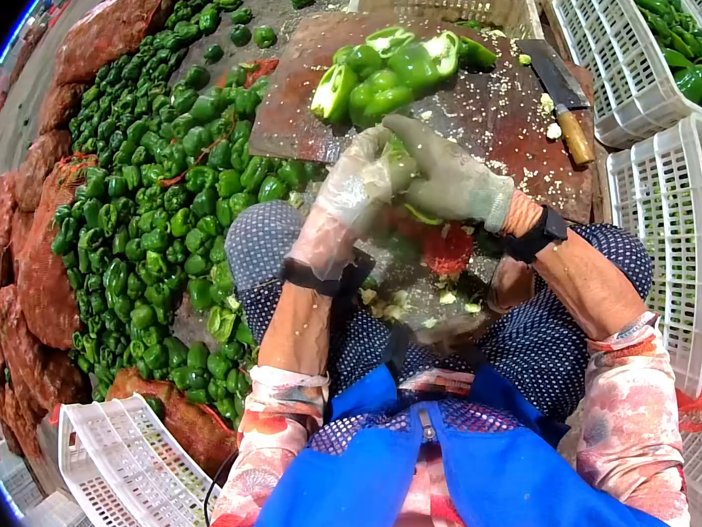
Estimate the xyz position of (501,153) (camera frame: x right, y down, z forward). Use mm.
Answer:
(201, -156, 367)

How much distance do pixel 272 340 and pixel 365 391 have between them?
12.7cm

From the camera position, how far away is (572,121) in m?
0.32

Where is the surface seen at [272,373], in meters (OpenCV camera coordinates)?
(-0.083, 0.108, 0.288)

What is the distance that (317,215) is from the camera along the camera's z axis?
27.0 centimetres

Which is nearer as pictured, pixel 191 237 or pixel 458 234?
pixel 458 234

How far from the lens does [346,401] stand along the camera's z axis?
348 millimetres

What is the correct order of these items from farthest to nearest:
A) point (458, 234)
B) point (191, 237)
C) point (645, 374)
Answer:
1. point (191, 237)
2. point (458, 234)
3. point (645, 374)

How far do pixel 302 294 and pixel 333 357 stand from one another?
12.6 cm

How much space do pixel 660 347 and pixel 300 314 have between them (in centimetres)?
35.1

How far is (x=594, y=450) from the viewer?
0.491 feet

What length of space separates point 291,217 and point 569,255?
288mm

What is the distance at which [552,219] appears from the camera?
0.697 feet

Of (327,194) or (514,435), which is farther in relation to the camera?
(327,194)

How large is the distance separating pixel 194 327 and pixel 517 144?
883 mm

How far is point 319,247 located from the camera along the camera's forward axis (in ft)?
0.88

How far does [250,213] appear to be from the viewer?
326 millimetres

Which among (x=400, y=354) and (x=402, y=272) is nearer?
(x=400, y=354)

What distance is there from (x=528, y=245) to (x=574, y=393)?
0.19 metres

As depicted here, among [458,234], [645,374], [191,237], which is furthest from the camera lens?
[191,237]

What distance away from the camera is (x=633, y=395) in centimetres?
14.4

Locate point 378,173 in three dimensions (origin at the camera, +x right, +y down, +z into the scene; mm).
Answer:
(22, -76, 251)

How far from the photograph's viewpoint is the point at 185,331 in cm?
79.3
